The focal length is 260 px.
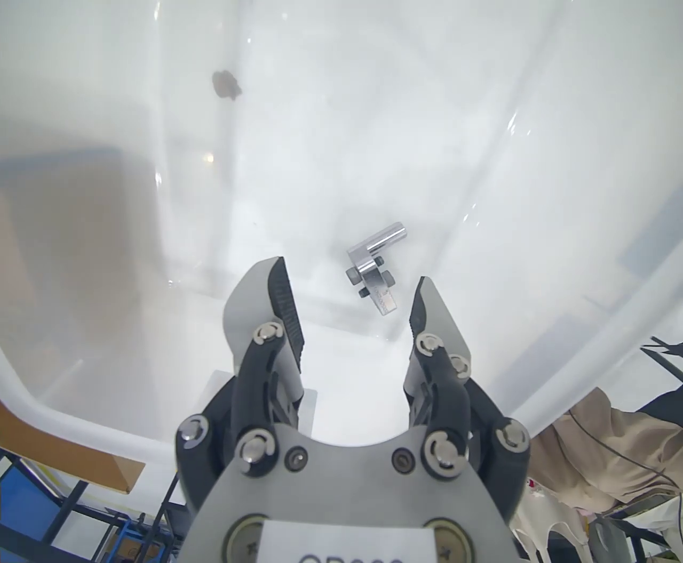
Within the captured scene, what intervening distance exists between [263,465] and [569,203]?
6.97 inches

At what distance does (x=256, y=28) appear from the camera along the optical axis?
9.6cm

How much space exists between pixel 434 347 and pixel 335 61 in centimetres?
12.1

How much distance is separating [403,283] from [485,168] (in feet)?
0.248

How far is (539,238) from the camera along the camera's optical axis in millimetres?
139

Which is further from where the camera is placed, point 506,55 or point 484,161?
point 484,161

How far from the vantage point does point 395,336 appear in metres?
0.187

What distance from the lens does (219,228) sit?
0.480ft

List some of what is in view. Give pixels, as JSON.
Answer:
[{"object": "small metal bracket", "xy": [373, 266]}]

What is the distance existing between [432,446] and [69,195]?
0.697 feet

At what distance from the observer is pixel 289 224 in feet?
0.470

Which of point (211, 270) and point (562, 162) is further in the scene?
point (211, 270)

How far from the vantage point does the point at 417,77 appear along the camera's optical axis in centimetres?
10.3

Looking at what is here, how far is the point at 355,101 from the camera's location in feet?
0.359

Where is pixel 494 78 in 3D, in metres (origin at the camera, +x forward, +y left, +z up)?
(0.101, -0.067, 0.087)

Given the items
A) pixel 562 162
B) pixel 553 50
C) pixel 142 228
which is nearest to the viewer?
pixel 553 50

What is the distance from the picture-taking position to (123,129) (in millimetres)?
118

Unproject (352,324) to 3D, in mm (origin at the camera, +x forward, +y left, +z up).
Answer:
(182, -12, -29)
